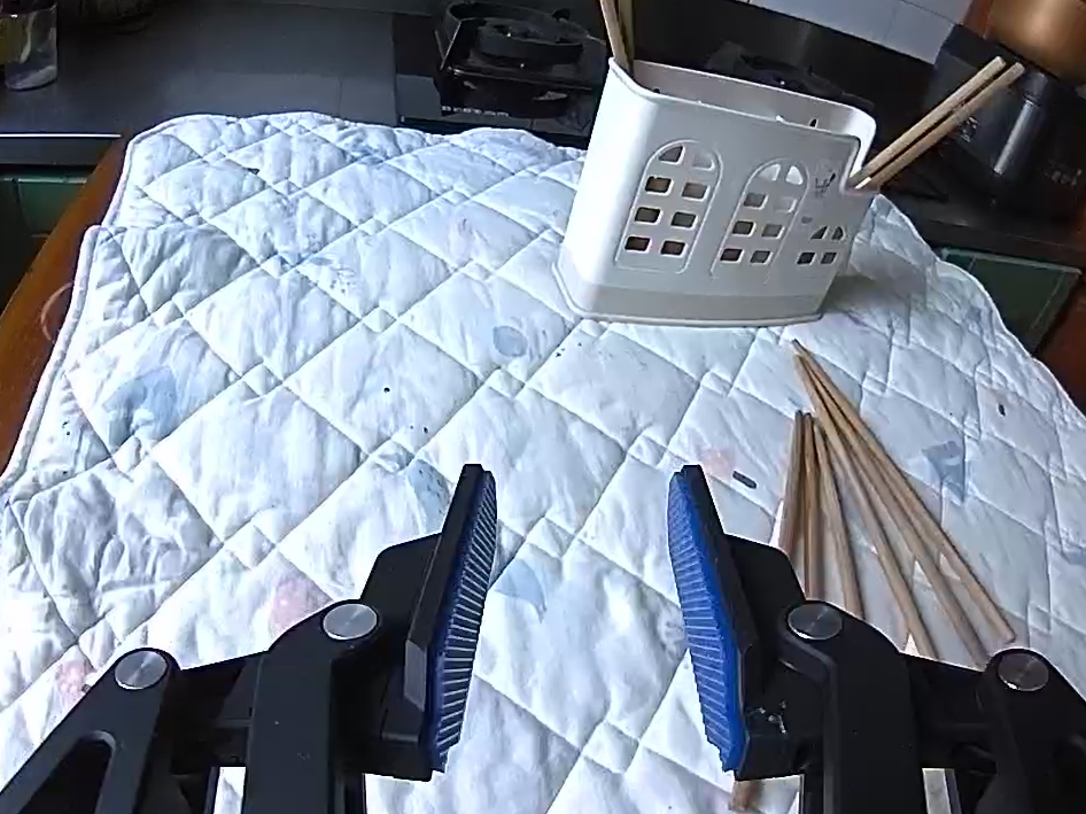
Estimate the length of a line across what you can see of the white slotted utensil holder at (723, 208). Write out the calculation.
True size ≈ 15.7 cm
Edges: (694, 324), (747, 83)
Size in pixels = √((747 - 694)² + (324 - 83)²) = 247 px
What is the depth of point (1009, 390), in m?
0.48
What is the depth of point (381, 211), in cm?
46.5
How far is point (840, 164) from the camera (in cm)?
40.2
